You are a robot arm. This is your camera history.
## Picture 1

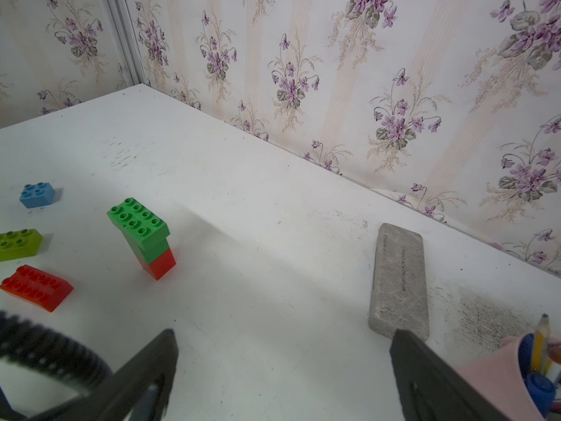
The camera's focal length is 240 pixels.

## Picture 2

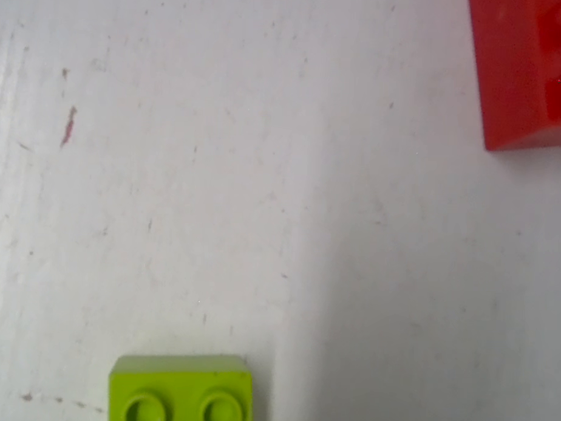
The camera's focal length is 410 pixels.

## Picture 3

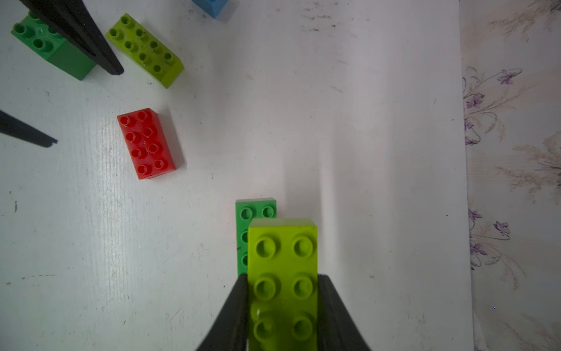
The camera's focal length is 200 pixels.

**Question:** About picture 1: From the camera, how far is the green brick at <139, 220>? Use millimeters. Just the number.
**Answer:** 270

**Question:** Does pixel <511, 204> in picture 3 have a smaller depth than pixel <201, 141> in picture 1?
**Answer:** yes

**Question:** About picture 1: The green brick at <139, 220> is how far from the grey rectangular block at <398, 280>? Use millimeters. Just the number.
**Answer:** 337

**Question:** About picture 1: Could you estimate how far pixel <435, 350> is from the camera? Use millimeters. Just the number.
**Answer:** 302

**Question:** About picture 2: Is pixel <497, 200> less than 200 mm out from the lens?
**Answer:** yes

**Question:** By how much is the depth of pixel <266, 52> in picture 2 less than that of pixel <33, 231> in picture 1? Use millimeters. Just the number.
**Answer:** 209

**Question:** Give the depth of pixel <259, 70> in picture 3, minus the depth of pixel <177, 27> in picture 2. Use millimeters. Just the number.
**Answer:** 134

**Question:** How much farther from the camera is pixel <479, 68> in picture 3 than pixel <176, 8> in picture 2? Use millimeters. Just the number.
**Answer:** 208

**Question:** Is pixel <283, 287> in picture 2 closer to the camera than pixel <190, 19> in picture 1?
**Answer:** yes

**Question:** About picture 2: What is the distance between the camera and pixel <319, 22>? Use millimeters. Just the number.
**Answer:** 132

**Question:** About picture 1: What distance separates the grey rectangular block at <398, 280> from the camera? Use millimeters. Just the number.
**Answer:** 323

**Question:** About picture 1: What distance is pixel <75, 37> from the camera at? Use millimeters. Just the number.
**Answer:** 603

